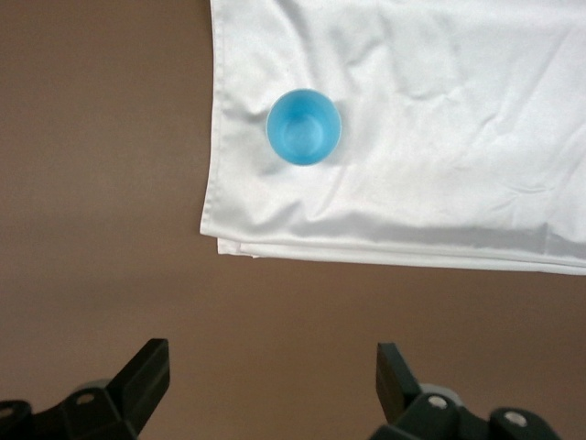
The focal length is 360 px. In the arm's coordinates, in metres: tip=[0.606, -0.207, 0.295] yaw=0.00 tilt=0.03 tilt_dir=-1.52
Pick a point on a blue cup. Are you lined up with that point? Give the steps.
Blue cup: at (304, 123)
Where the gripper would land: (287, 245)
Offset right in the image ≈ 0.023 m
Offset up in the image ≈ 0.151 m
Image right, in the arm's axes = (cos(yaw), sin(yaw)) = (cos(0.00), sin(0.00)) = (1.000, 0.000)
Image up, in the arm's axes = (-sin(yaw), cos(yaw)) = (0.000, 1.000)
Move = offset right × image right + offset up × image up = 0.023 × (1.000, 0.000) + 0.151 × (0.000, 1.000) = (0.023, 0.151) m
Target = tip + move = (0.606, -0.207) + (0.023, 0.151) = (0.629, -0.056) m
Distance to move = √(0.023² + 0.151²) = 0.153 m
Lined up (within 0.02 m)? 0.153 ≥ 0.02, so no
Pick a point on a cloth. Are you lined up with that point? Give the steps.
Cloth: at (456, 165)
Where the gripper would land: (287, 245)
Offset right in the image ≈ 0.212 m
Offset up in the image ≈ 0.098 m
Image right, in the arm's axes = (cos(yaw), sin(yaw)) = (cos(0.00), sin(0.00)) = (1.000, 0.000)
Image up, in the arm's axes = (-sin(yaw), cos(yaw)) = (0.000, 1.000)
Move = offset right × image right + offset up × image up = 0.212 × (1.000, 0.000) + 0.098 × (0.000, 1.000) = (0.212, 0.098) m
Target = tip + move = (0.606, -0.207) + (0.212, 0.098) = (0.818, -0.109) m
Distance to move = √(0.212² + 0.098²) = 0.234 m
Lined up (within 0.02 m)? 0.234 ≥ 0.02, so no
